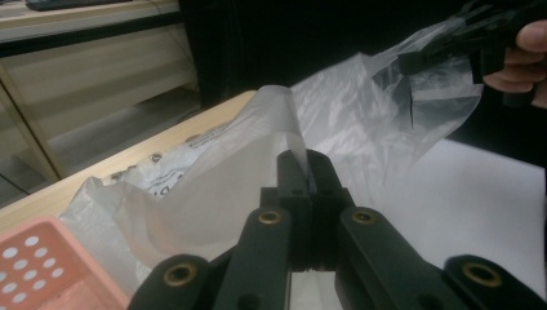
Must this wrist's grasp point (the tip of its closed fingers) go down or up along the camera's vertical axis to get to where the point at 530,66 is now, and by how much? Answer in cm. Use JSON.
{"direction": "up", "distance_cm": 8.5}

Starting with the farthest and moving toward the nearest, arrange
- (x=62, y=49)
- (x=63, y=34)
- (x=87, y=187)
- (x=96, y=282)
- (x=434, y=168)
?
(x=62, y=49), (x=63, y=34), (x=434, y=168), (x=87, y=187), (x=96, y=282)

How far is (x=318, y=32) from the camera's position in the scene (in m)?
1.154

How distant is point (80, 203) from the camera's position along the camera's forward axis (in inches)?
11.47

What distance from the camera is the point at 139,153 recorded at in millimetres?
496

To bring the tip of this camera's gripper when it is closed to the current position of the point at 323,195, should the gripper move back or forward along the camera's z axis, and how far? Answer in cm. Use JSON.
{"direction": "back", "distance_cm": 3.0}

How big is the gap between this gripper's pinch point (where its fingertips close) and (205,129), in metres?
0.475

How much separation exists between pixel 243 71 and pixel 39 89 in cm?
95.0

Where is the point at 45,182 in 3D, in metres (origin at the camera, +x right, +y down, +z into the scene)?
(-1.130, 0.141, 1.381)

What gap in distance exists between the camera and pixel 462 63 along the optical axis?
23.8 centimetres

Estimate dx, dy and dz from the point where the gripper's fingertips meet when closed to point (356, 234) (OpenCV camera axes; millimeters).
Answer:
(9, 12, -47)

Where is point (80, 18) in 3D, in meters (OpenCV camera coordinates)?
(-0.841, -0.595, 1.215)

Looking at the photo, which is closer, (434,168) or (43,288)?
(43,288)

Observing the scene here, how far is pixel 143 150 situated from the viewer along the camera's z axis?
0.503 m

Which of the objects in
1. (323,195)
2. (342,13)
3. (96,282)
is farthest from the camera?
(342,13)

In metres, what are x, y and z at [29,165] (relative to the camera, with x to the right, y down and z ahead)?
(-1.273, 0.060, 1.449)

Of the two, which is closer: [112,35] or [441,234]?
[441,234]

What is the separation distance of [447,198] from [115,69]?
61.92 inches

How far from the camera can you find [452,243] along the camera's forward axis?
1.092 ft

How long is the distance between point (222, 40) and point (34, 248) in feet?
4.706

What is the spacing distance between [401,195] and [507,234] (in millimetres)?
128

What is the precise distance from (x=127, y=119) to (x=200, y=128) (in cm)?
148.9

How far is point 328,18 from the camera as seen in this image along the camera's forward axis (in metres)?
1.092

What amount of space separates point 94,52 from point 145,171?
1307 mm

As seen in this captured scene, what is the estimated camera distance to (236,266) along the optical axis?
0.055 m

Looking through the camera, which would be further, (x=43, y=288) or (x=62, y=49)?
(x=62, y=49)

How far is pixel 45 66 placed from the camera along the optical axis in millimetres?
1196
